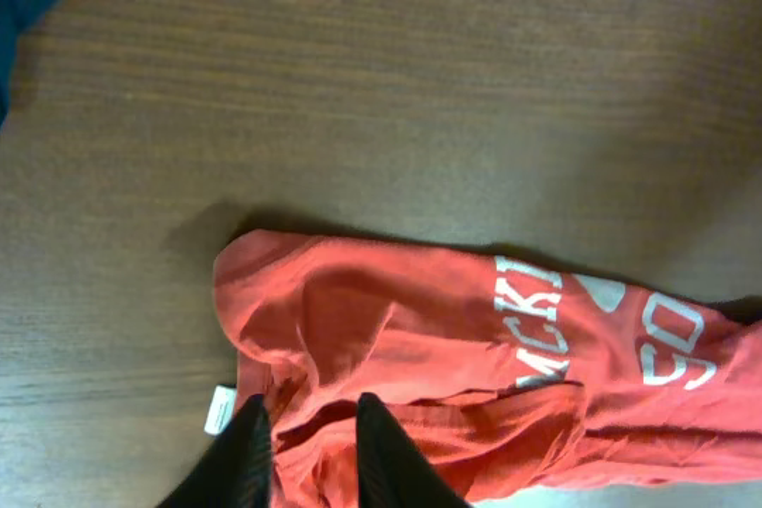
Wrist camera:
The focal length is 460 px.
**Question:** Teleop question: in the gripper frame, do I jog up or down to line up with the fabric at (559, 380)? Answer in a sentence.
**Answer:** For pointing at the fabric at (559, 380), the required vertical shift in the gripper's own frame is down.

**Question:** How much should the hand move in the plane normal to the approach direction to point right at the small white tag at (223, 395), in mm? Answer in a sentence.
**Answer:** The sideways and vertical offset from the gripper's axis to the small white tag at (223, 395) is 56 mm left and 123 mm down.

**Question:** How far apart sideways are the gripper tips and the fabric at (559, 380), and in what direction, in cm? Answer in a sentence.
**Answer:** Measured sideways from the fingers, the position of the fabric at (559, 380) is 15 cm right.

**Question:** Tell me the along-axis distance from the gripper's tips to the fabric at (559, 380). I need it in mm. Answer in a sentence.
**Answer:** The gripper's remaining advance to be level with the fabric at (559, 380) is 151 mm.

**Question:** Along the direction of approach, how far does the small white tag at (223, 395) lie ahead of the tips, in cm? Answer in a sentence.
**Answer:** Moving straight along its axis, the tool tip reaches the level of the small white tag at (223, 395) after 14 cm.

